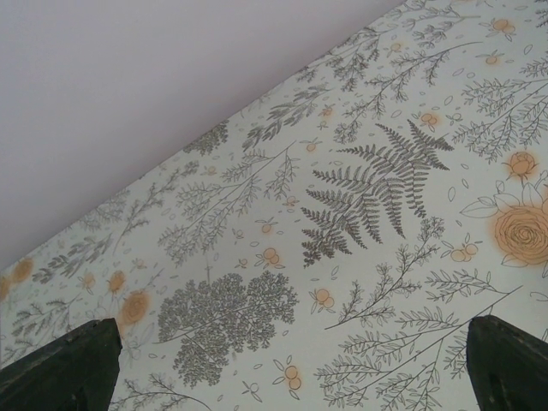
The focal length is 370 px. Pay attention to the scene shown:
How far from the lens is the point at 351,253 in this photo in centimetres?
29.5

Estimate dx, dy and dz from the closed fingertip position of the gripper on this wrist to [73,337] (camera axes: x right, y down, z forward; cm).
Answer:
(-4.8, -0.6, -1.5)

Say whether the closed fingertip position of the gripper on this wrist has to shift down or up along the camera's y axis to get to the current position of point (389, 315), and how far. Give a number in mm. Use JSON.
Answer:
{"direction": "down", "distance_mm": 45}

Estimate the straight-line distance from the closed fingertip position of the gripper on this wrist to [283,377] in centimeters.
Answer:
20.3

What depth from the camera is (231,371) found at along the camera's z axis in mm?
292

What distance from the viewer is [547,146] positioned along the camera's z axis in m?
0.273

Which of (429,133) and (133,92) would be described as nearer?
(429,133)

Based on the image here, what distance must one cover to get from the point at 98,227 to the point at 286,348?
253 mm

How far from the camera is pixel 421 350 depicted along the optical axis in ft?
0.817

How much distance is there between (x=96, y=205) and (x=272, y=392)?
0.994 ft

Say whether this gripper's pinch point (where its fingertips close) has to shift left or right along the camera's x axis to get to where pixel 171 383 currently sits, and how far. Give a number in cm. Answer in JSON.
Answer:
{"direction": "left", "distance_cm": 8.8}

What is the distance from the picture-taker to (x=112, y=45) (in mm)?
318

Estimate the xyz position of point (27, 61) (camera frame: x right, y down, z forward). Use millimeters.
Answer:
(-196, -115, 298)

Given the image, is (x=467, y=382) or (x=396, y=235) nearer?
(x=467, y=382)

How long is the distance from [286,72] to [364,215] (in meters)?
0.196

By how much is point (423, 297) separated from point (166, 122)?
305 mm

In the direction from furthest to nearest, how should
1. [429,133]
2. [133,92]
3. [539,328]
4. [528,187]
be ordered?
[133,92]
[429,133]
[528,187]
[539,328]

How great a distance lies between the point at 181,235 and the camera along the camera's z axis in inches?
14.38

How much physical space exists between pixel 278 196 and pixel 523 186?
7.71 inches

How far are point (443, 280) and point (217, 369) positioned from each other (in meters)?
0.187

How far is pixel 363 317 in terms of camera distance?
27.2 cm

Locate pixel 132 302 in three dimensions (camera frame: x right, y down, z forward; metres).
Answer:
(-0.134, 0.092, 0.353)

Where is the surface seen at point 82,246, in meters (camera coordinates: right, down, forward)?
(-0.208, 0.044, 0.408)

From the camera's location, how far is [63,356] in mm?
74

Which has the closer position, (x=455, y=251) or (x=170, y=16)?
(x=455, y=251)

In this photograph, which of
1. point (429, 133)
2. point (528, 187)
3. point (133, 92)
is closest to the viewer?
point (528, 187)

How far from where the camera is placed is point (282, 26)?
36.6cm
